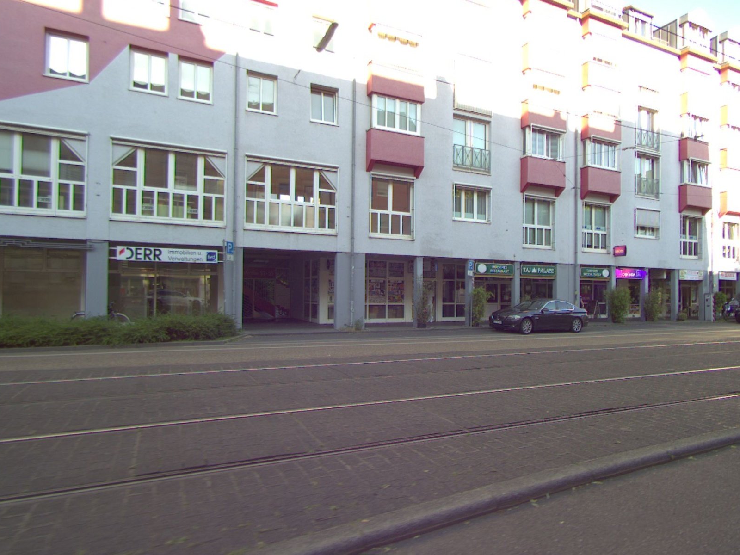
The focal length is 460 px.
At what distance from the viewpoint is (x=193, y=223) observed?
53.7 feet

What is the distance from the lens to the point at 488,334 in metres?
17.4

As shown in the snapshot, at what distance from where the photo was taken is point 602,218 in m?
25.5

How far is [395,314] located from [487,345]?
10538mm

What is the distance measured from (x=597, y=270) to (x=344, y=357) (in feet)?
65.7

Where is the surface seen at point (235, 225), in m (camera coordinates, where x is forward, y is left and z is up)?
(16.92, 4.98, 1.84)

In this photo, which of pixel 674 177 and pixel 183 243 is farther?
pixel 674 177

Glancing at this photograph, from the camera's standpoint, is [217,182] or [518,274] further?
[518,274]

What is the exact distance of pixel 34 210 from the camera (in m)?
14.4

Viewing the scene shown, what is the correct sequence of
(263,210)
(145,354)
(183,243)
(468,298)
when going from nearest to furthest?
(145,354)
(183,243)
(263,210)
(468,298)

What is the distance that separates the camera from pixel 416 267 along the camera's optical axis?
793 inches

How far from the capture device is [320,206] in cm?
1839

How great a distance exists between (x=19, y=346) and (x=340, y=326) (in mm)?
10217

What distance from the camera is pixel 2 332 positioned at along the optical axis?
12558mm

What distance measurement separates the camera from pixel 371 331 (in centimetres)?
1848

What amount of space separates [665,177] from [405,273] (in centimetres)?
1774

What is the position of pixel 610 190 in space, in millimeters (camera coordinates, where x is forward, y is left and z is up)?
(24771, -13115, 4557)

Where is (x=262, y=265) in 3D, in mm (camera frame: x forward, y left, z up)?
(29660, 7001, 736)

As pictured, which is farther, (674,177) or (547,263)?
(674,177)

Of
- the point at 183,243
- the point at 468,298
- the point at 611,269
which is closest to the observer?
the point at 183,243

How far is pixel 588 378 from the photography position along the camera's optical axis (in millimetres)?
7417

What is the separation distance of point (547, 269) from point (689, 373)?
52.9 ft

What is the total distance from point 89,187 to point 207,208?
3.65 m
